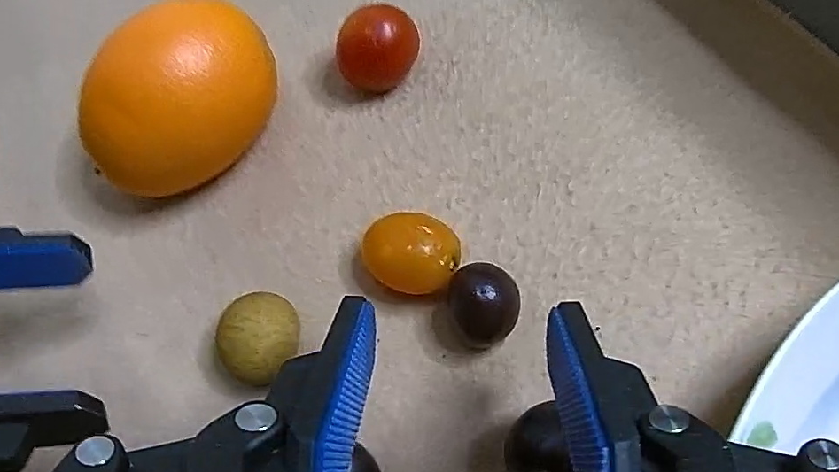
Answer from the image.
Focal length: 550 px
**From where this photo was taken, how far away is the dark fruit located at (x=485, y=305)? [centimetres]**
14.1 centimeters

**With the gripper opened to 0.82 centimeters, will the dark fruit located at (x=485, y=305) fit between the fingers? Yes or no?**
no

